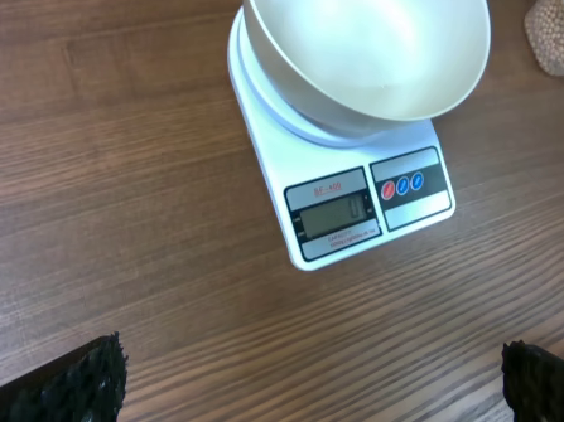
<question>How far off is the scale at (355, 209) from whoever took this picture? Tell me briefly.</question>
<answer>Estimated at 30.4 centimeters.</answer>
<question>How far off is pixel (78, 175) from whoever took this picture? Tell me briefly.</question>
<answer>Estimated at 27.9 centimeters.</answer>
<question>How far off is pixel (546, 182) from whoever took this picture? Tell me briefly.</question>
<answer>Estimated at 38.5 centimeters.</answer>
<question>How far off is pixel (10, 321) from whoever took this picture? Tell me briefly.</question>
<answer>Estimated at 25.4 centimeters.</answer>
